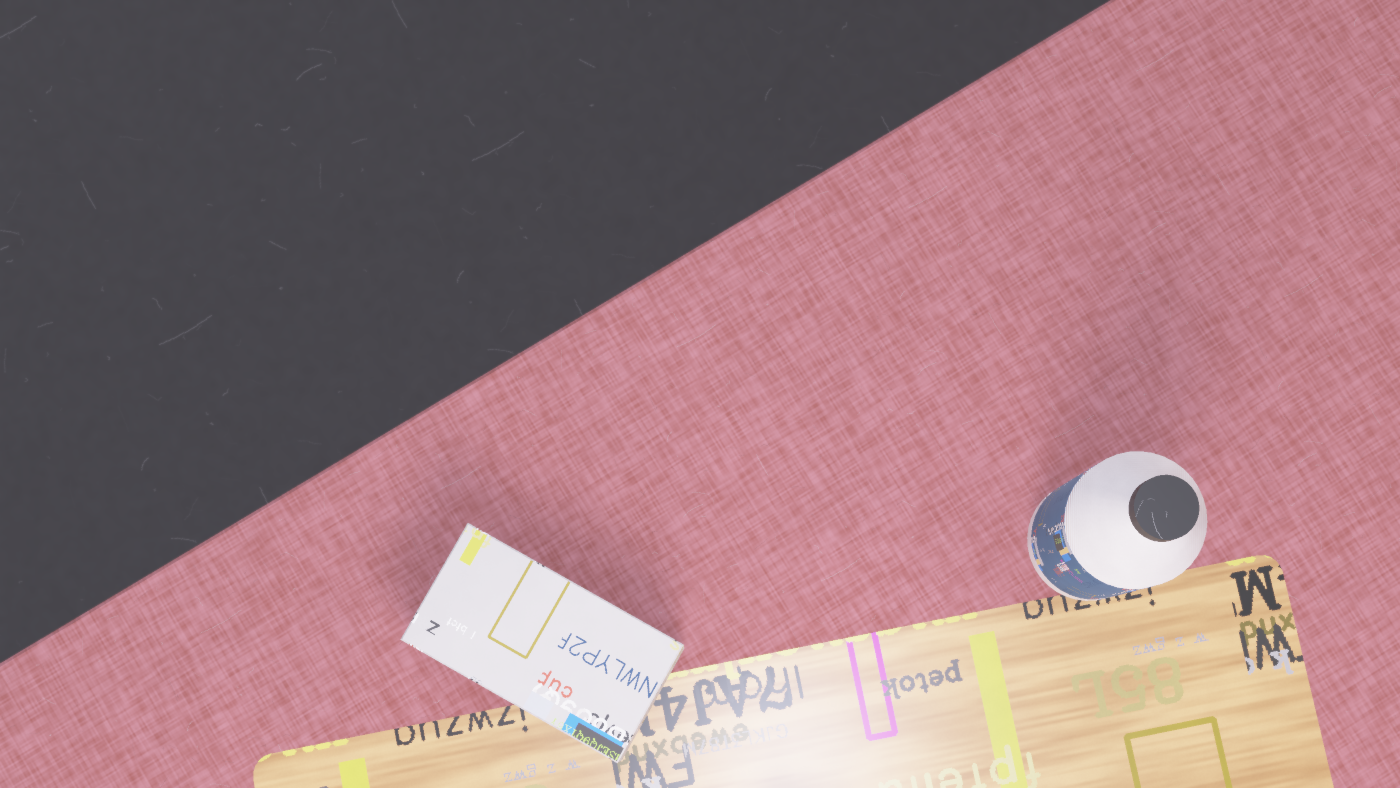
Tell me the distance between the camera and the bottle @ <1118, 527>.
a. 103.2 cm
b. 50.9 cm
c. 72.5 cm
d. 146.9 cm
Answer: a
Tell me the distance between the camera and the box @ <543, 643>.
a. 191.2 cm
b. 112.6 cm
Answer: b
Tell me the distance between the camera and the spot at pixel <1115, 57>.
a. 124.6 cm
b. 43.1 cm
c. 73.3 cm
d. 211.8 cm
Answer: a
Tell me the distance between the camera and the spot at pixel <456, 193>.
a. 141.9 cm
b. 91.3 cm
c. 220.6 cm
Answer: c
